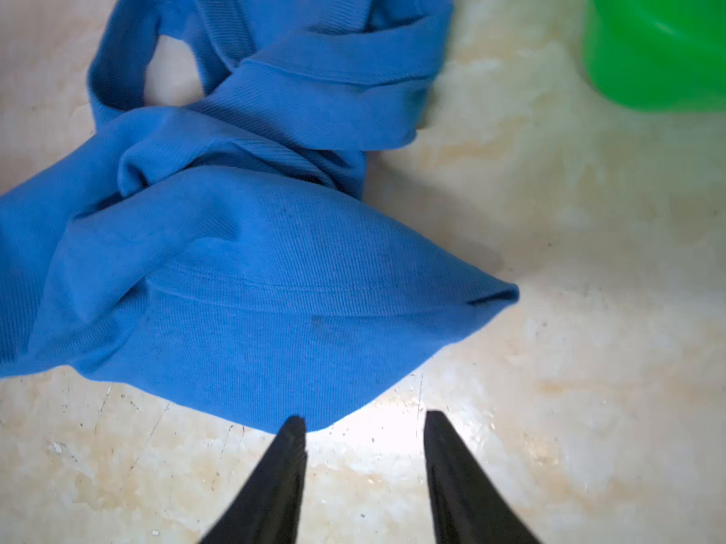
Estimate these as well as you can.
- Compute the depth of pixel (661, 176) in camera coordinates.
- Roughly 14.7 cm from the viewpoint.
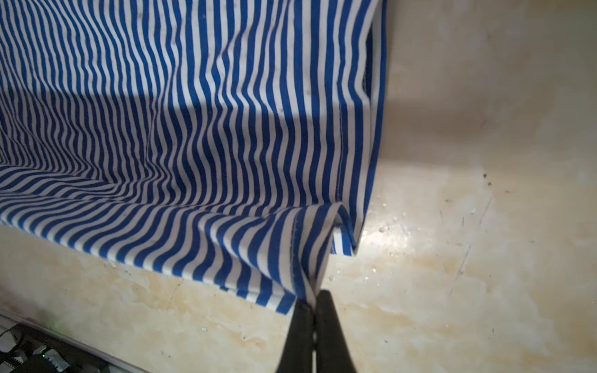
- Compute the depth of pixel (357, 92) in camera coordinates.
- Roughly 12.7 cm from the viewpoint.
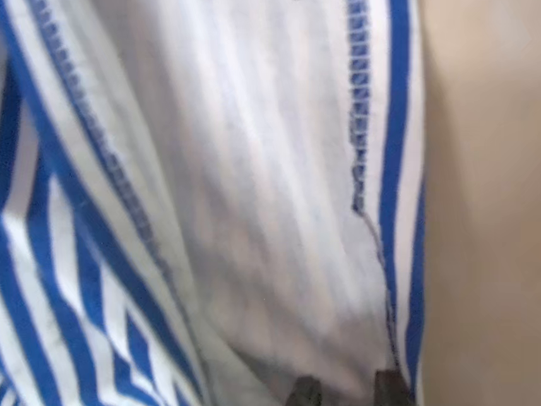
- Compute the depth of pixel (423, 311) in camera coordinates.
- Roughly 9.1 cm from the viewpoint.
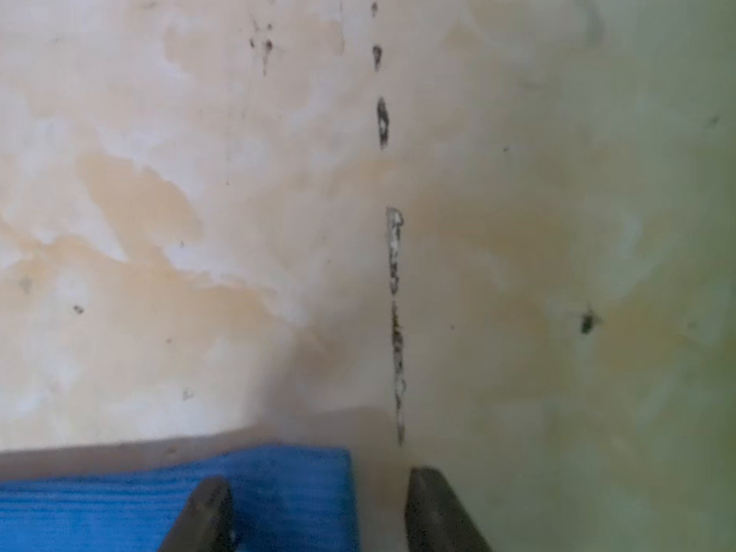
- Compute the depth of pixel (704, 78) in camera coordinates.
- Roughly 9.5 cm from the viewpoint.
